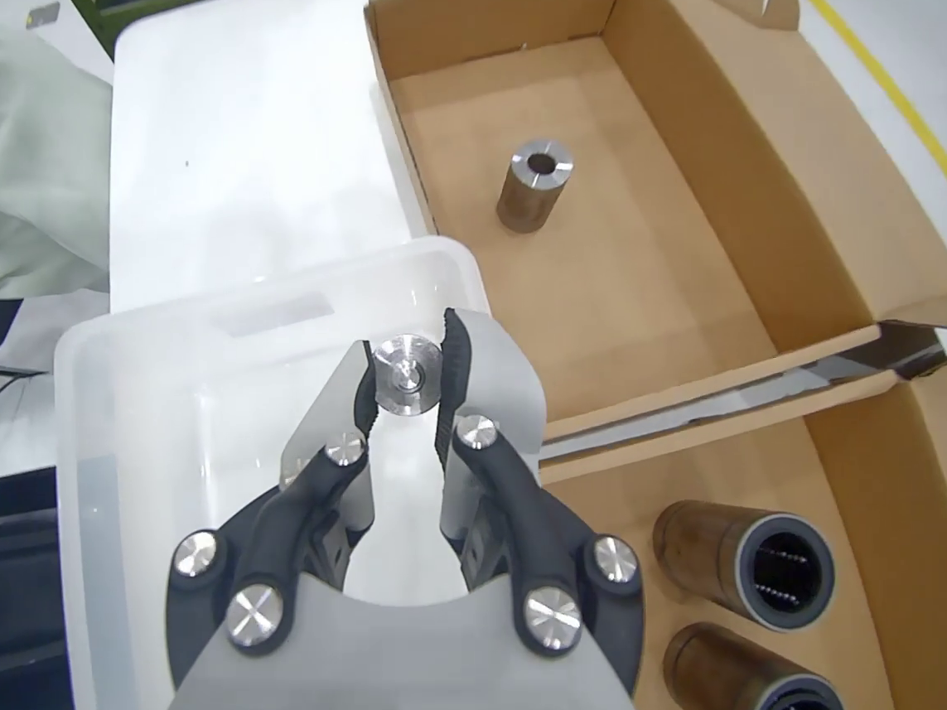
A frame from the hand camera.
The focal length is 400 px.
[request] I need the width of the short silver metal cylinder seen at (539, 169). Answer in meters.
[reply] Around 0.035 m across.
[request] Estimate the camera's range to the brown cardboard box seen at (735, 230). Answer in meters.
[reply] I'd estimate 0.266 m.
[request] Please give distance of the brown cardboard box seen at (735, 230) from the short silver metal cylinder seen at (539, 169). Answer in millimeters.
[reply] approx 147 mm
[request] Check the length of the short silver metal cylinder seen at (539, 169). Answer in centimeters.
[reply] Around 6.2 cm, longest side.
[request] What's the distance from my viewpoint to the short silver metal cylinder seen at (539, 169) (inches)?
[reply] The short silver metal cylinder seen at (539, 169) sits about 10.0 in away.
